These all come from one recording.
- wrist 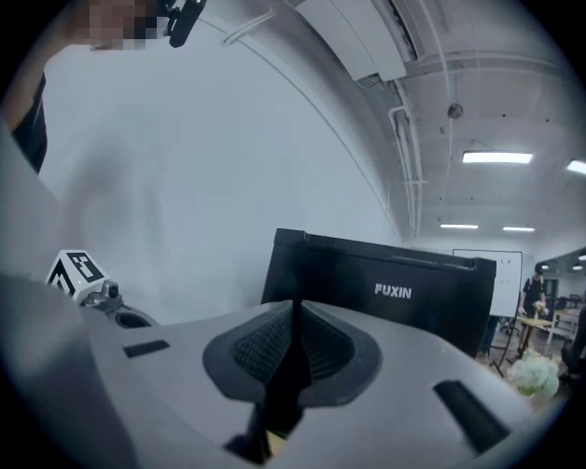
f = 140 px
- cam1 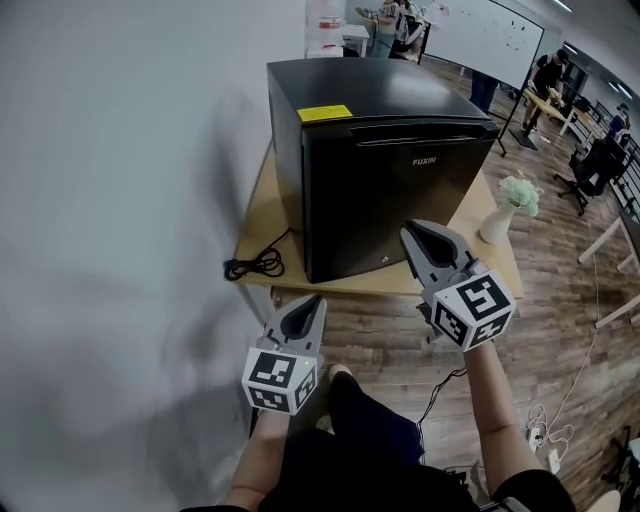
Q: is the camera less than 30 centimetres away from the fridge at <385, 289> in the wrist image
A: Yes
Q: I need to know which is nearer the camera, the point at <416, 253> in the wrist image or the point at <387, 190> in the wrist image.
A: The point at <416, 253> in the wrist image
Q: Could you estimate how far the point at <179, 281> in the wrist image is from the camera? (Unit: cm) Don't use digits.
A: Thirty-six centimetres
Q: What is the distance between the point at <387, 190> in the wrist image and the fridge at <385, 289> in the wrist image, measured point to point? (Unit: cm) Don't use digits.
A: Two hundred seventy-four centimetres
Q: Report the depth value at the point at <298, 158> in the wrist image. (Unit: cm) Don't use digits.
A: Sixty-nine centimetres
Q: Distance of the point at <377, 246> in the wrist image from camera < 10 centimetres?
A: No
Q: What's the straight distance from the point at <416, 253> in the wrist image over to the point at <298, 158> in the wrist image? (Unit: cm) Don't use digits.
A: Seventy centimetres
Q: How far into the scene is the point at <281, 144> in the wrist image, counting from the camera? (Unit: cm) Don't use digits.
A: Sixty-one centimetres
